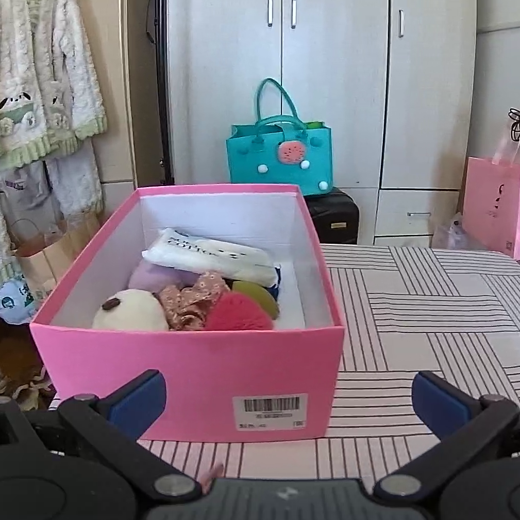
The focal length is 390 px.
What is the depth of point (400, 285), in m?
0.460
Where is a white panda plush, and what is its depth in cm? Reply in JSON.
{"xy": [131, 311], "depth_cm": 27.6}
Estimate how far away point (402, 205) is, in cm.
129.9
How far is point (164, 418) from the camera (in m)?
0.241
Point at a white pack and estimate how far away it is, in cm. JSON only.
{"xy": [211, 261], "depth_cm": 37.3}
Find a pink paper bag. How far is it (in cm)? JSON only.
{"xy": [497, 206], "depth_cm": 96.3}
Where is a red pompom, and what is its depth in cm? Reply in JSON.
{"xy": [239, 317], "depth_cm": 32.9}
